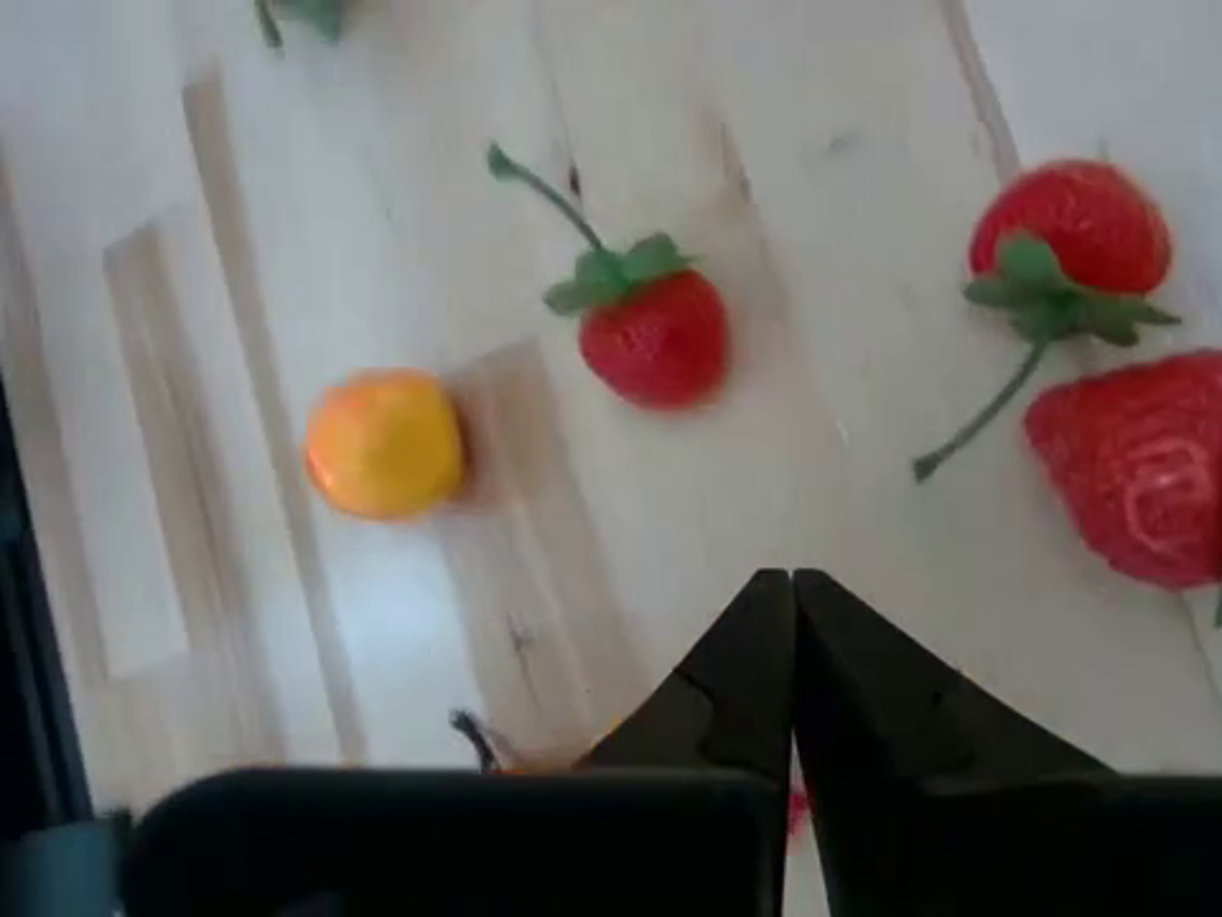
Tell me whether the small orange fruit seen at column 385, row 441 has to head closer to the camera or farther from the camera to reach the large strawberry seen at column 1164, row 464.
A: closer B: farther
A
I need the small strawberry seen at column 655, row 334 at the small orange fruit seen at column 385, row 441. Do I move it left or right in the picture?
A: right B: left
B
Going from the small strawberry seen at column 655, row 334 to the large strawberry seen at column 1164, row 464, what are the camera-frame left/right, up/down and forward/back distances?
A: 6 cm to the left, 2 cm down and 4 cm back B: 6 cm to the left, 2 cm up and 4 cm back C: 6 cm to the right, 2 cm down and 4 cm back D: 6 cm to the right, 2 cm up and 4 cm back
C
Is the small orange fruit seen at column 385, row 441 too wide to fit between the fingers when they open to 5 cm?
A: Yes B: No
B
